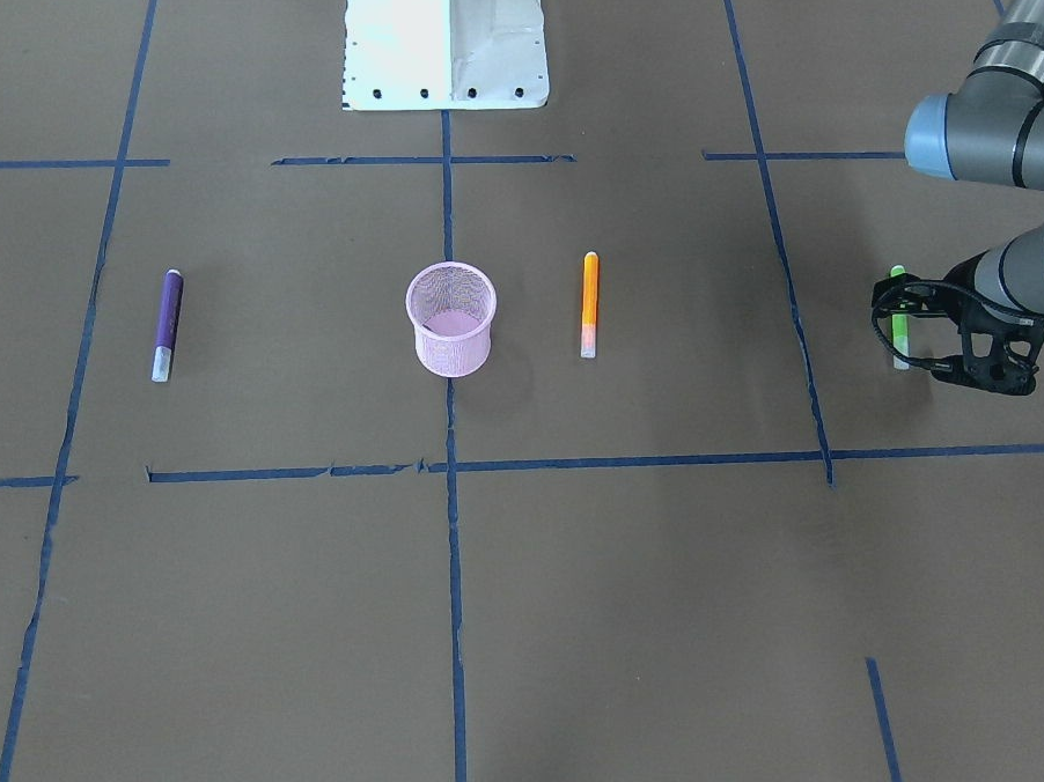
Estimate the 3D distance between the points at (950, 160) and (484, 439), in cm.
51.5
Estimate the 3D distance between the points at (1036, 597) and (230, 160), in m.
1.016
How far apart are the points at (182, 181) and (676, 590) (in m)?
0.738
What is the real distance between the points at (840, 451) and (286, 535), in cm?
58.8
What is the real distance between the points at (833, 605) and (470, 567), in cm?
36.2
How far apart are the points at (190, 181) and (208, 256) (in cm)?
11.2
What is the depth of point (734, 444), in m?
0.854
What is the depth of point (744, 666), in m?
0.764
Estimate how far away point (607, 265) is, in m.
0.944
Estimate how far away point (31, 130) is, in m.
0.987
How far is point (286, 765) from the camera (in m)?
0.719
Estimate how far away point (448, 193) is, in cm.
97.3
